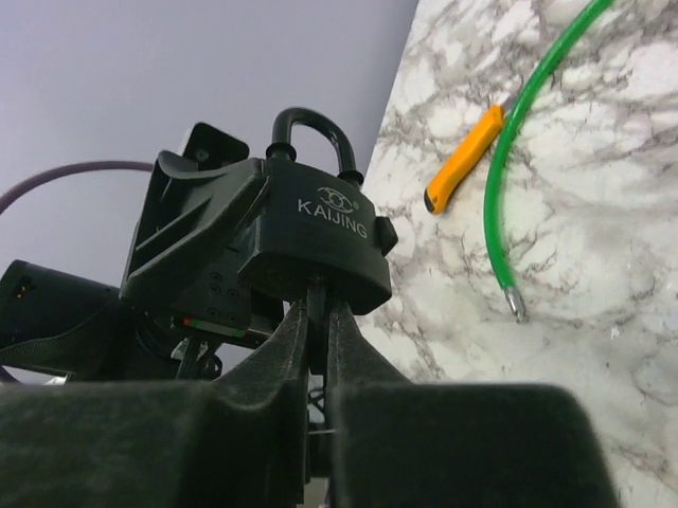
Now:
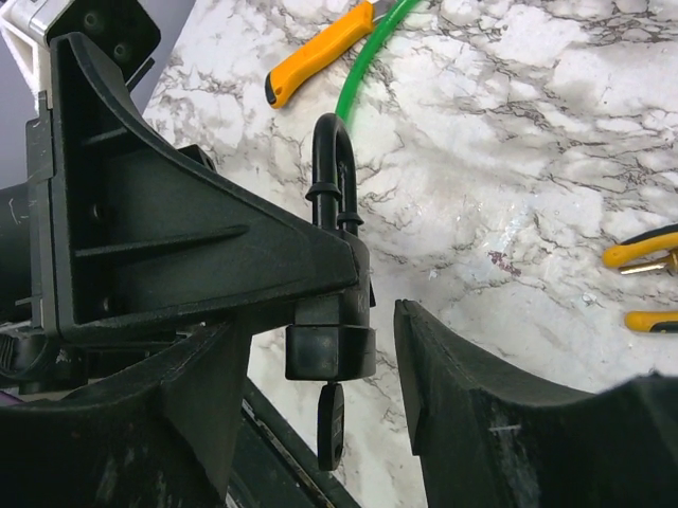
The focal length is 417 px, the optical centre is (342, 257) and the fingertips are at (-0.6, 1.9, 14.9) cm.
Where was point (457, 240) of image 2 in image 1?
[633, 289]
